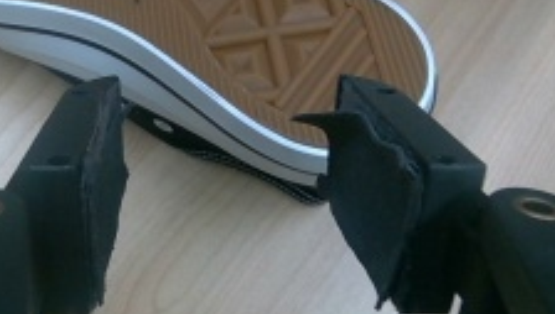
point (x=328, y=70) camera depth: 17.9 cm
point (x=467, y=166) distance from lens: 8.4 cm
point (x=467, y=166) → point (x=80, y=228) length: 5.8 cm
